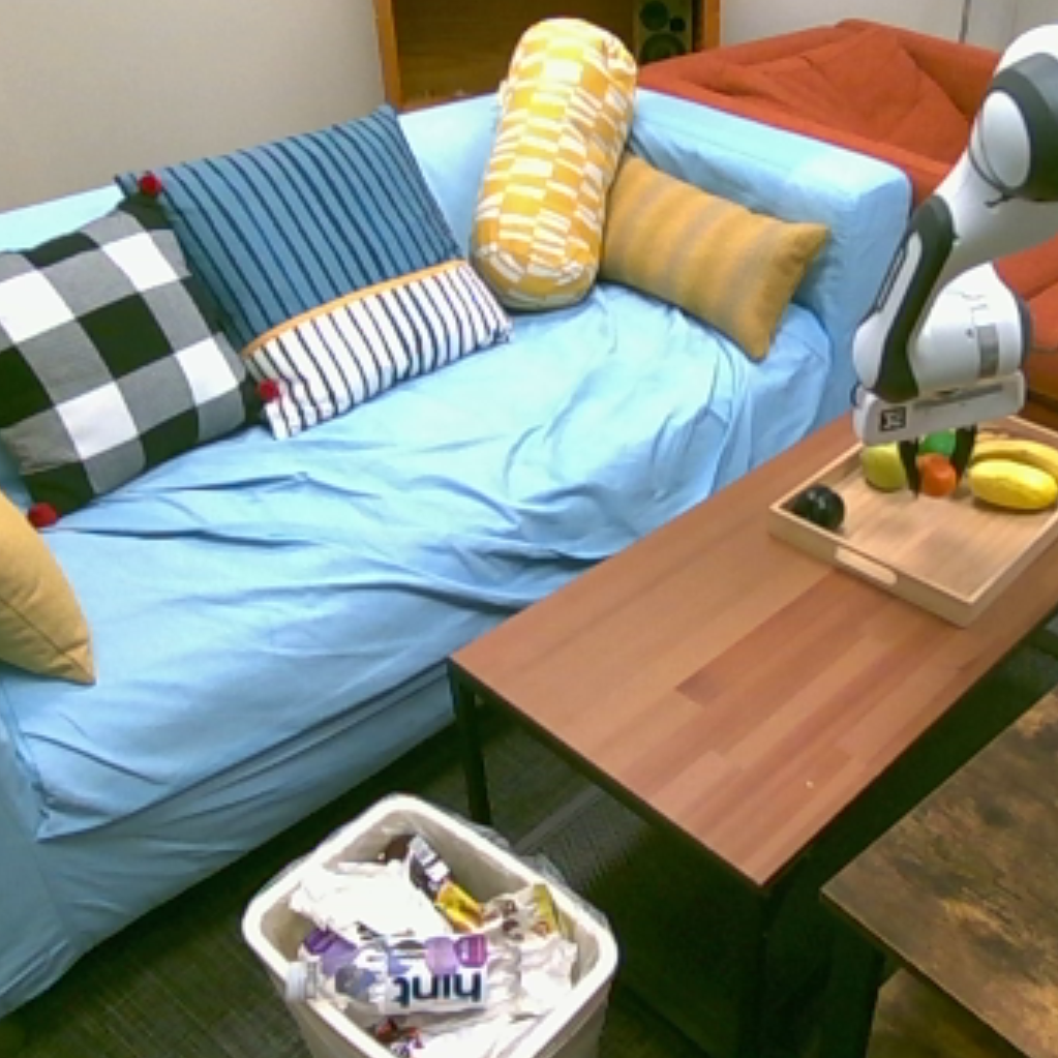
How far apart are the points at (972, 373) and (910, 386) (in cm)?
6.9
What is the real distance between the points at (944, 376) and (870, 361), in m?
0.075
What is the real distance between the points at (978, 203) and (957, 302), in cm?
18.9
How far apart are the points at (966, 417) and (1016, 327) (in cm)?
21.3
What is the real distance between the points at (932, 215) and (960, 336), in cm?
16.2
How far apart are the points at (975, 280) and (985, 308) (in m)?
0.036
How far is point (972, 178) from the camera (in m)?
1.052
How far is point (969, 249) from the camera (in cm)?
107.1
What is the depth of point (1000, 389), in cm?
140.8
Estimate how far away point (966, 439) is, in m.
1.449
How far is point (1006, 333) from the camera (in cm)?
121.7
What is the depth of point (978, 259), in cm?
107.9
